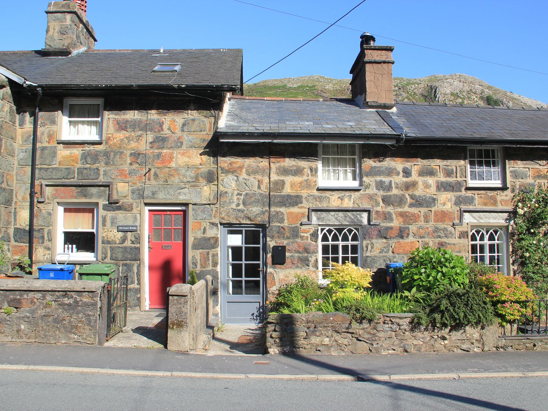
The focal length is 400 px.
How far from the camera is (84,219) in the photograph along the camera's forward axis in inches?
377

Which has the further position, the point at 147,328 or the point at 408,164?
the point at 408,164

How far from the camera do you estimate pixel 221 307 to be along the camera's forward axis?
9422 millimetres

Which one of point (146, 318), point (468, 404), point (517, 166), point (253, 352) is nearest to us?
point (468, 404)

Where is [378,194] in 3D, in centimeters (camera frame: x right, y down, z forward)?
(256, -26, 981)

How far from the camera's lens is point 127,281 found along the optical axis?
8070mm

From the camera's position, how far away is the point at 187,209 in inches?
374

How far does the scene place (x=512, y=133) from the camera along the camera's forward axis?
1036 cm

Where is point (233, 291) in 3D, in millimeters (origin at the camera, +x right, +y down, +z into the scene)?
(-969, 2043, 9562)

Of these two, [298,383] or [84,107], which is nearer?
[298,383]

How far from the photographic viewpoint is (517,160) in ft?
34.0

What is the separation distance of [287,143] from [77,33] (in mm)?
7781

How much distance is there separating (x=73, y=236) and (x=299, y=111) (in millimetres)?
6577

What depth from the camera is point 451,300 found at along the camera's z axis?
7.19m

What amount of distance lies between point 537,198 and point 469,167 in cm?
180

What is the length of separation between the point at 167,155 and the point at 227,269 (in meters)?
3.03

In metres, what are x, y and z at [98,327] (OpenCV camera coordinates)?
(-2.95, 2.05, 6.74)

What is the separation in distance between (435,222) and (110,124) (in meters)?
8.22

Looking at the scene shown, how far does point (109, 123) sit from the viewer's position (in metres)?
9.56

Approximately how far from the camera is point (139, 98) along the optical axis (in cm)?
962

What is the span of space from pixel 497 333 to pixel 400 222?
10.8ft

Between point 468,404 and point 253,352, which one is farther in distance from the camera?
point 253,352

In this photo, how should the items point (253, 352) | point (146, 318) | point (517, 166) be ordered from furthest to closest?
point (517, 166) → point (146, 318) → point (253, 352)
